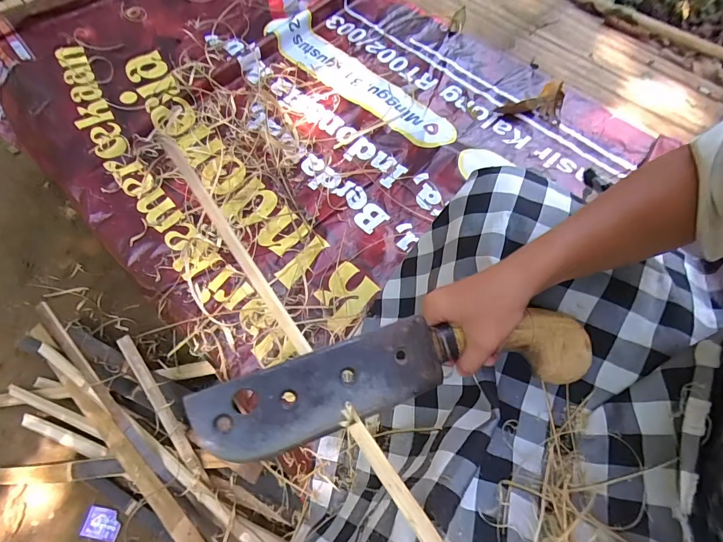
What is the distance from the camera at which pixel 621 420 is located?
376 mm

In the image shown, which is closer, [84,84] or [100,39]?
[84,84]

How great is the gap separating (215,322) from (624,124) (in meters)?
0.85

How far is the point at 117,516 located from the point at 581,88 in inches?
54.33

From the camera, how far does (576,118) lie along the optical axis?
29.60 inches

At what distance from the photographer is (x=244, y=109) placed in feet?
2.44

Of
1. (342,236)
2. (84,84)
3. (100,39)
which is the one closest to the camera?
(342,236)

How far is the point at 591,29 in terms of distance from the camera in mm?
874

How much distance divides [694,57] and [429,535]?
110.3cm

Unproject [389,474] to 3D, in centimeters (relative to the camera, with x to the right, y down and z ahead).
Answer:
(2.3, 16.6, 30.9)

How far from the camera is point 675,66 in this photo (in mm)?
826

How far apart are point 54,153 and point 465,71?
86.4 cm

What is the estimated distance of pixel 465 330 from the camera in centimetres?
34.4

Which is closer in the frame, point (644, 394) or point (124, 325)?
point (644, 394)

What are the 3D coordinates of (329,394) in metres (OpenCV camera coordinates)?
(-0.027, 0.104, 0.322)

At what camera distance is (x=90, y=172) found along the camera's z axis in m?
0.72

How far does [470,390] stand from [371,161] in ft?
1.54

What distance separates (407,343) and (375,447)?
92 millimetres

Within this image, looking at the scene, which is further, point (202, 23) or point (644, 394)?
point (202, 23)

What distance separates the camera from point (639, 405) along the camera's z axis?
1.196 ft

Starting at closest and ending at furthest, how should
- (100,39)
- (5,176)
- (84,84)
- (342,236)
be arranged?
(342,236), (84,84), (100,39), (5,176)

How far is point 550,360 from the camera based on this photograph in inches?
14.65

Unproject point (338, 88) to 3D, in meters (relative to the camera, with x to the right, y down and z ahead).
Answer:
(-0.047, -0.381, 0.790)
